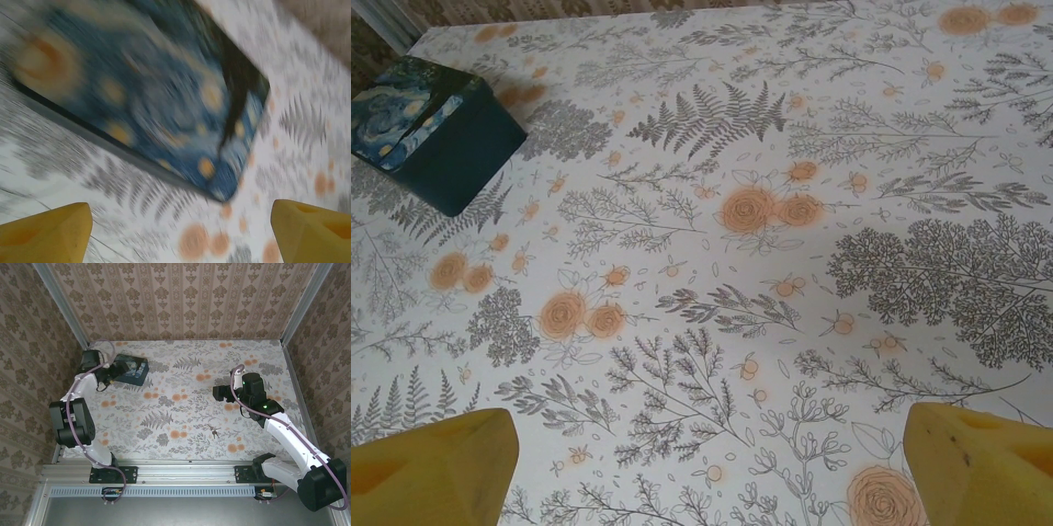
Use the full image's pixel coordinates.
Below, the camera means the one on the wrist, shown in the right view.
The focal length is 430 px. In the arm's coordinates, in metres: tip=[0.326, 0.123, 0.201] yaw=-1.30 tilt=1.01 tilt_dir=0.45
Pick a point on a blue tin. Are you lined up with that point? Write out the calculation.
Blue tin: at (426, 132)
Where the gripper would land, going straight down: (794, 483)
Gap right in the picture ≈ -0.294 m
Gap up in the picture ≈ 0.293 m
Picture right, in the arm's axes = (cos(yaw), sin(yaw)) = (cos(-1.30), sin(-1.30)) = (0.267, -0.964)
Picture up, in the arm's axes = (-sin(yaw), cos(yaw)) = (0.964, 0.267)
Move = gap right × picture right + gap up × picture up = -0.294 × (0.267, -0.964) + 0.293 × (0.964, 0.267) = (0.204, 0.362) m
New position = tip + move = (0.326, 0.123) + (0.204, 0.362) = (0.530, 0.485) m
Distance to move = √(0.204² + 0.362²) = 0.416 m
Lined up (within 0.02 m)? 0.416 ≥ 0.02, so no
